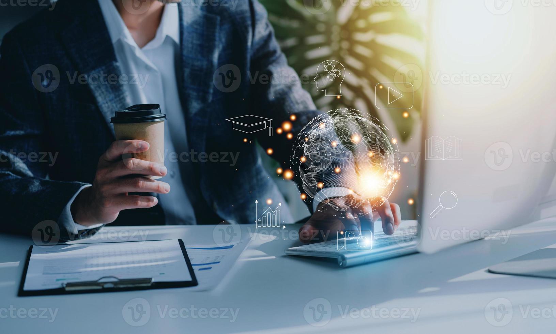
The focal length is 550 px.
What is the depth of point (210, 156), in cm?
123.7
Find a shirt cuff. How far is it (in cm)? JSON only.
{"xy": [69, 218], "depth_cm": 91.0}
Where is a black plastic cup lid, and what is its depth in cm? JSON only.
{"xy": [139, 115], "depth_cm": 80.5}
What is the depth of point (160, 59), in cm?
125.5
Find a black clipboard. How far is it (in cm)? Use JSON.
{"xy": [109, 282], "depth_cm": 69.7}
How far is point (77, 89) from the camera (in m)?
1.159
